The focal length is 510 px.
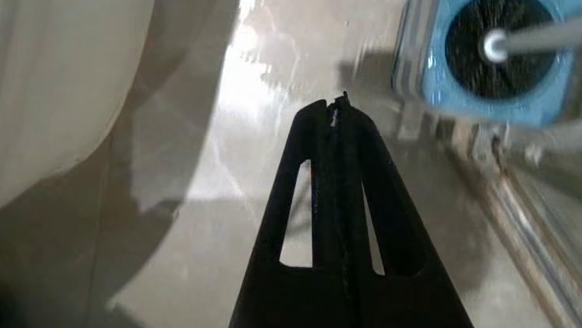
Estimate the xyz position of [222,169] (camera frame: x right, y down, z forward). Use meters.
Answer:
(-0.073, 0.006, 0.540)

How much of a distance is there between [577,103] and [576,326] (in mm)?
293

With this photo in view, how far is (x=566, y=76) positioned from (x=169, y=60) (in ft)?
1.19

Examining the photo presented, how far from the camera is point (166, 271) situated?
0.56 meters

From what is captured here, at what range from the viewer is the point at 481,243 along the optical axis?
1.840ft

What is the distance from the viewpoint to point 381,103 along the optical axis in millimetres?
531

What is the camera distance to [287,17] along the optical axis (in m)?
0.51

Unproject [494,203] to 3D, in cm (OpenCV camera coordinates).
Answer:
(22.0, 4.2, 54.2)

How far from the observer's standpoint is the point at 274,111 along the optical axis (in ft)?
1.73

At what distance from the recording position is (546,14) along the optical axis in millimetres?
351

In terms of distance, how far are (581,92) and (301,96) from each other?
261 millimetres

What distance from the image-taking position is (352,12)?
0.51 meters

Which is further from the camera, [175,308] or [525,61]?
[175,308]

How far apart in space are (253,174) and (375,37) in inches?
7.60

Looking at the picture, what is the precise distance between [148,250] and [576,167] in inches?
16.72

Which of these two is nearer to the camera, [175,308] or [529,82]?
[529,82]

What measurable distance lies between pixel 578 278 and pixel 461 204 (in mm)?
135

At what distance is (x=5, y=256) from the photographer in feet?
1.83

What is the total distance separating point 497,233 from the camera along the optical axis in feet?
1.83

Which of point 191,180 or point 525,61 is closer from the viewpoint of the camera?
point 525,61

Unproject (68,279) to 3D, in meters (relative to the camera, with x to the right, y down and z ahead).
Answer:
(-0.250, 0.130, 0.563)
